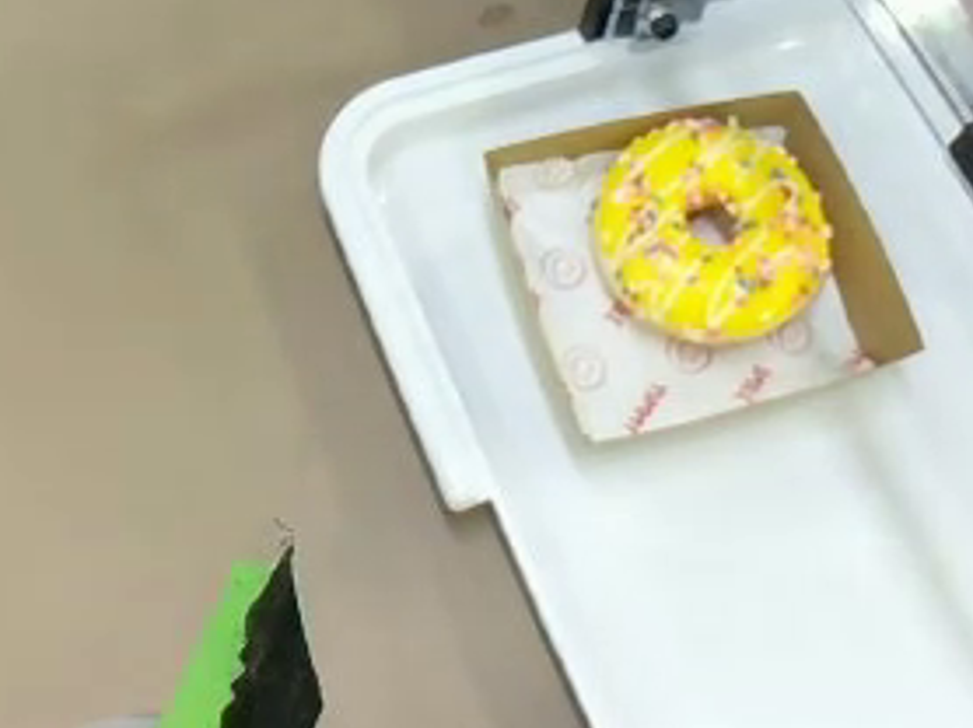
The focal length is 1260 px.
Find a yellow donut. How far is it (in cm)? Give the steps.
Position in the image: (705, 288)
Endpoints: (606, 181), (816, 286)
Size in pixels = sqrt((816 - 606)^2 + (286 - 181)^2) = 235 px
Real size: about 9.2 cm
Depth = focal length * real size / size in pixels = 1260 * 9.2 / 235 = 49.3 cm
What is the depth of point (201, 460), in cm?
45.1
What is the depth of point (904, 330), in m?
0.485
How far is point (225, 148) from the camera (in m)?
0.518
